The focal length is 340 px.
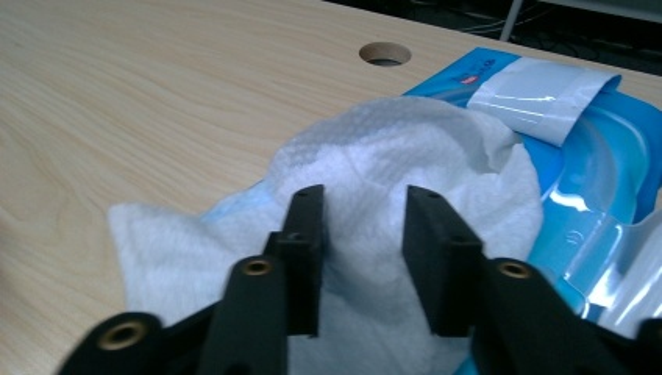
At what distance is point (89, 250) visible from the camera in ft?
0.596

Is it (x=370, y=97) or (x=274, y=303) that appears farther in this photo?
(x=370, y=97)

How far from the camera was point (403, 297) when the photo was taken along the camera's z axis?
9.5 cm

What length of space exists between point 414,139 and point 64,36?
0.424 metres

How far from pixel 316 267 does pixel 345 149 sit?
7.4cm

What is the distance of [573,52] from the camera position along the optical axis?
1710 mm

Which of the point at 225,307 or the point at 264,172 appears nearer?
the point at 225,307

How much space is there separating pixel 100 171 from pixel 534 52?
0.380 metres

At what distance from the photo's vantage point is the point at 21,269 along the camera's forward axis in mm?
175

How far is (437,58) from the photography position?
31.4 centimetres

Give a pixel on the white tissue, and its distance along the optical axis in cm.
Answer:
[391,157], 13.5 cm

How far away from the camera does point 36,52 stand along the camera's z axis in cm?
34.4

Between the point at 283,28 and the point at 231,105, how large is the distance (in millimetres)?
144

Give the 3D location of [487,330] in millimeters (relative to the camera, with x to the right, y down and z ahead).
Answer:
(29, 26, 62)

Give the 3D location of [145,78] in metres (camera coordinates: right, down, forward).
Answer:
(-0.165, -0.097, 0.302)

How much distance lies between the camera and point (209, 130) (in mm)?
249

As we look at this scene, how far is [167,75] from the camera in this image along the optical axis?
0.305 metres

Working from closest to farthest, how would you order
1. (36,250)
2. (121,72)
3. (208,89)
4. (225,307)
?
(225,307) → (36,250) → (208,89) → (121,72)
